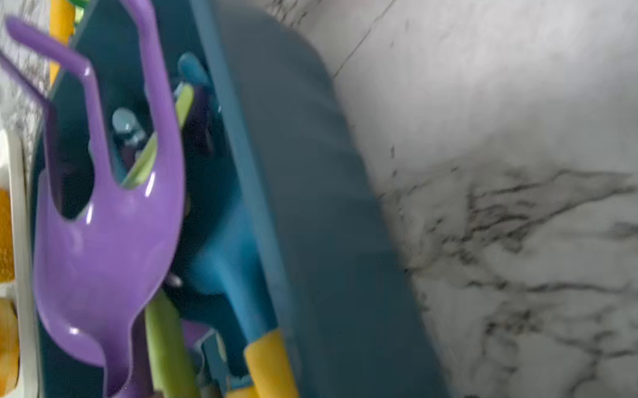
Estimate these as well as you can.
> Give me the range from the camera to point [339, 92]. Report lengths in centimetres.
15.2
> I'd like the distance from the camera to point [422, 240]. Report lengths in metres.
0.129
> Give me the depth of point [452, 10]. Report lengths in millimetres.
123
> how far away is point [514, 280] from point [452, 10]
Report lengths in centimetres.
7.8
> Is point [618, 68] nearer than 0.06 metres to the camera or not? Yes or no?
no
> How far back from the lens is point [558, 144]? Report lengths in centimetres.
10.4
